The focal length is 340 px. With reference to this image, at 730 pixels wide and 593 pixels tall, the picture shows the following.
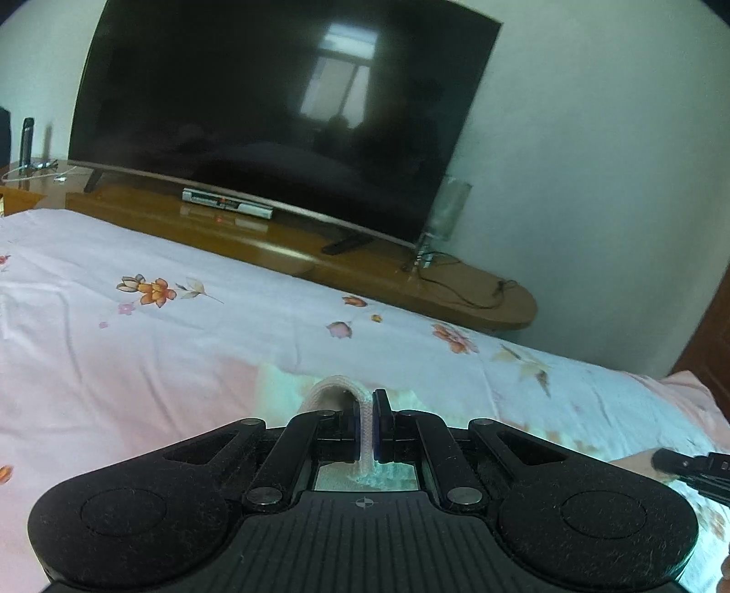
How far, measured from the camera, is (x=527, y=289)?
125.0 centimetres

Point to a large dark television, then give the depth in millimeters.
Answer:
(274,119), 755 millimeters

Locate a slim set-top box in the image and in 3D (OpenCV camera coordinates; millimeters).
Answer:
[228,205], at (-387, -312, 875)

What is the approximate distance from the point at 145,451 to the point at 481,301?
0.897 metres

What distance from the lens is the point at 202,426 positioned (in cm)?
22.5

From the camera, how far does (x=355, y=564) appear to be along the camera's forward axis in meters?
0.045

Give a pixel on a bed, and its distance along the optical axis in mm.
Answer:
[137, 365], 243 mm

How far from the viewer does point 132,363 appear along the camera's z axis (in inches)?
9.55

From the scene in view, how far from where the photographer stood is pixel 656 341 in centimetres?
136.4

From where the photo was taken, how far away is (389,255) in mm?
968

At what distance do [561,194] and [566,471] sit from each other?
132.0 cm

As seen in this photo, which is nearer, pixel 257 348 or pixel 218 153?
pixel 257 348

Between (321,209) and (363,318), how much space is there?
53.4 cm

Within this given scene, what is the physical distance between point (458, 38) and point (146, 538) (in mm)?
986

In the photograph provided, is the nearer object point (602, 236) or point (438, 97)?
point (438, 97)

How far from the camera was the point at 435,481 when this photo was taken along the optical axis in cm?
6.8

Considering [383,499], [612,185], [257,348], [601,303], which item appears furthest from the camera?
[601,303]

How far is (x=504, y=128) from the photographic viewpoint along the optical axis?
3.199 feet

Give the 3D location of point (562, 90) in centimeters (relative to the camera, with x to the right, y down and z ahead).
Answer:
(71.5, -82.0, 88.1)

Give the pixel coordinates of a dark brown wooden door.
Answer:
(712, 329)

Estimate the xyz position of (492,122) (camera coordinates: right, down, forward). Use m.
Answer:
(0.431, -0.654, 0.967)
